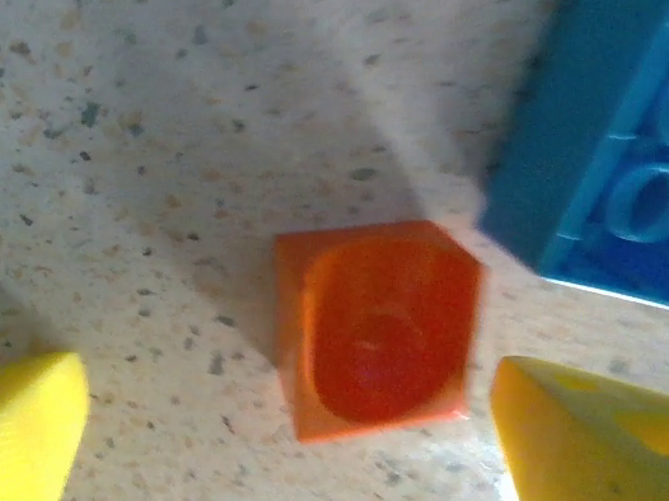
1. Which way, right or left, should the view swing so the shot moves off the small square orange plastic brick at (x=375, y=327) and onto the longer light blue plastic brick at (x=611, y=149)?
right
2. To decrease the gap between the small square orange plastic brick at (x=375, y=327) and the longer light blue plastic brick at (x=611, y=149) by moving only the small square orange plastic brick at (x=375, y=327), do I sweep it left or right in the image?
right
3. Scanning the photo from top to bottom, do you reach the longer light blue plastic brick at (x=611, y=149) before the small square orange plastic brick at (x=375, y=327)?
yes
